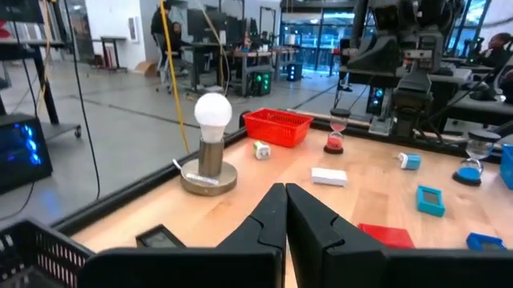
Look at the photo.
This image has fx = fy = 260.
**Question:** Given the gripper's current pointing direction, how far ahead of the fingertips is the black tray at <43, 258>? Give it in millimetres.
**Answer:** 110 millimetres

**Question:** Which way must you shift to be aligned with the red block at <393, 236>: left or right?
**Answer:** right

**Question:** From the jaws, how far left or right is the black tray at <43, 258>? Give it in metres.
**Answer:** 0.229 metres to the left

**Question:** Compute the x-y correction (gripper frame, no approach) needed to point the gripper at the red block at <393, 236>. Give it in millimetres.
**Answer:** 159 millimetres to the right, 162 millimetres down

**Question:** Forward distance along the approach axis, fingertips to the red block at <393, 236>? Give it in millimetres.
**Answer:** 171 millimetres

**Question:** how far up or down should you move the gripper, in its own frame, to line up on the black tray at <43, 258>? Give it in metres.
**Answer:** 0.142 metres down

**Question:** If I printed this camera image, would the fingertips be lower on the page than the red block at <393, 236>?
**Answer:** no

